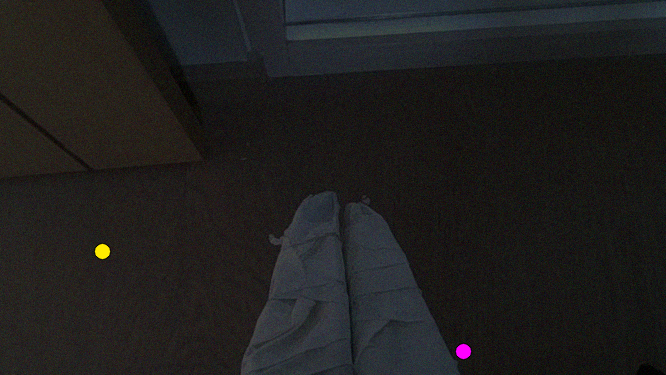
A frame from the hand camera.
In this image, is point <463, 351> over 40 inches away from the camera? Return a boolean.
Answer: False
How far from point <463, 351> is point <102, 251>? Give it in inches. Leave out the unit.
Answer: 19.3
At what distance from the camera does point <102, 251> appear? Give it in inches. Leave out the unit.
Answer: 27.7
